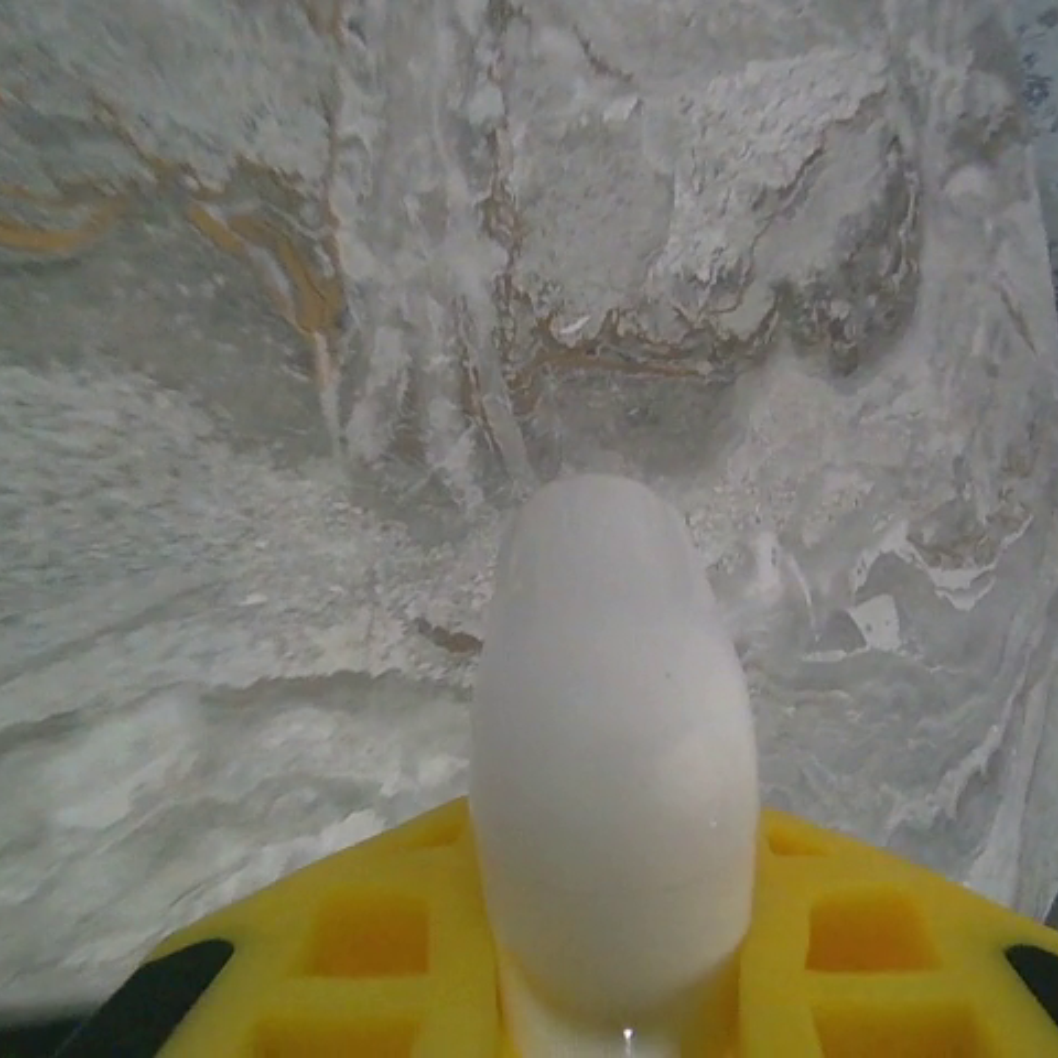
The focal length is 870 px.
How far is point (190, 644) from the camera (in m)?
0.139
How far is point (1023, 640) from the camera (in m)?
0.389
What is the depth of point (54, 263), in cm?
12.6
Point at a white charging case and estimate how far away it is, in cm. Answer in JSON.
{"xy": [611, 728], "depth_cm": 5.7}
